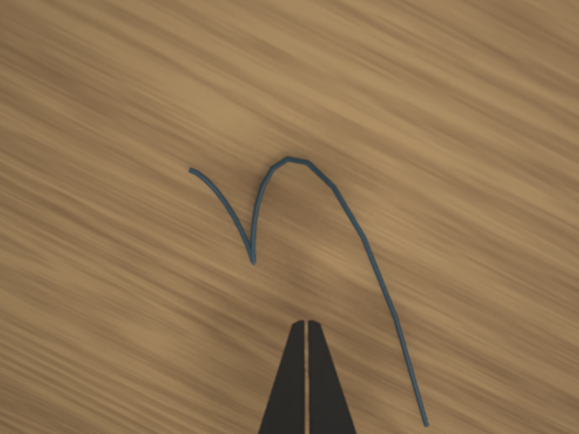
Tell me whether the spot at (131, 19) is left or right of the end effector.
left
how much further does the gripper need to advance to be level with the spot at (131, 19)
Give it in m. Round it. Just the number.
0.14
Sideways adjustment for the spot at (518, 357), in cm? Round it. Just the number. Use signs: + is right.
+12
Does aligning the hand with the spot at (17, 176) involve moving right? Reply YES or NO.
NO
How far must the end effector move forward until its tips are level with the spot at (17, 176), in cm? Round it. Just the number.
13
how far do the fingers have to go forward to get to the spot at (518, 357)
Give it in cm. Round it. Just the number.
8
